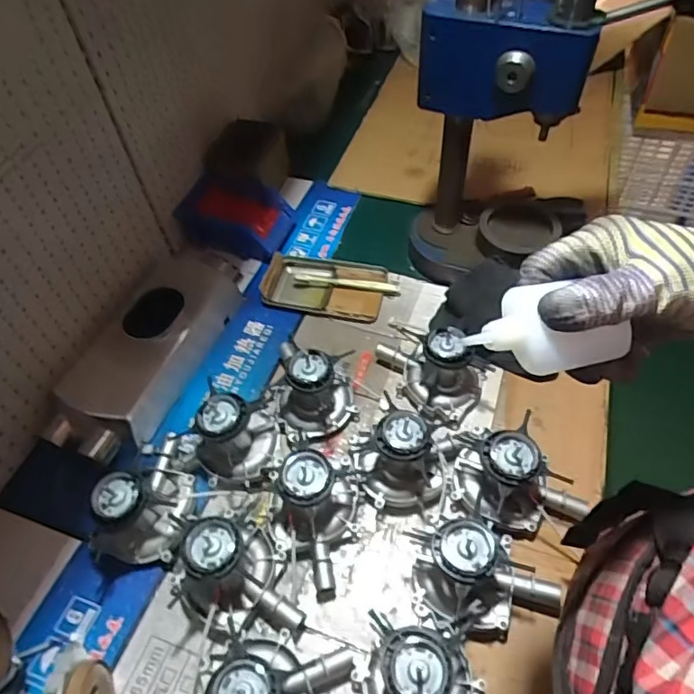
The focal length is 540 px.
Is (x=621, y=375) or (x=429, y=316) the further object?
(x=429, y=316)

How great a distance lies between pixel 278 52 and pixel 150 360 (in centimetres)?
79.6

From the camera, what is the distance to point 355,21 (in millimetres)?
1323

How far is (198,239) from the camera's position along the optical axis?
962 mm

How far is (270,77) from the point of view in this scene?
1.235m

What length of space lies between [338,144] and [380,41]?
411 millimetres

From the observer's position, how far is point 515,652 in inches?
22.12

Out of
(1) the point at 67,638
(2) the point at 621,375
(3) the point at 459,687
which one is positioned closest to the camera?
(2) the point at 621,375

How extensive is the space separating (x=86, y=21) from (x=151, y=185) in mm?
247

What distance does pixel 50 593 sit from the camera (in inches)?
24.57

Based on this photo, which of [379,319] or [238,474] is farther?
[379,319]

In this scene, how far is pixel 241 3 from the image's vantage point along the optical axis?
110.0 centimetres

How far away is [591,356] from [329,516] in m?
0.436

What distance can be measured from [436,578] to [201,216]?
27.69 inches

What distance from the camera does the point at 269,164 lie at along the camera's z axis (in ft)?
3.472

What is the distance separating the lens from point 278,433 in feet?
2.330

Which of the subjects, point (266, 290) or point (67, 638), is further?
point (266, 290)

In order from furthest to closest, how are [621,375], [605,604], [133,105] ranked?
[133,105], [605,604], [621,375]

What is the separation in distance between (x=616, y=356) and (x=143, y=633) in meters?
0.573

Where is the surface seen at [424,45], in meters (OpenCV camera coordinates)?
(0.099, -0.388, 0.689)

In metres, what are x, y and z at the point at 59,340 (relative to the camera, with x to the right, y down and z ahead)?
(-0.402, -0.009, 0.751)

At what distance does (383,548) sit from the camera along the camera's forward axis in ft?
2.087

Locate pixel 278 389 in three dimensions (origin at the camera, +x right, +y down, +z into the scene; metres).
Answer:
(-0.097, 0.061, 0.762)
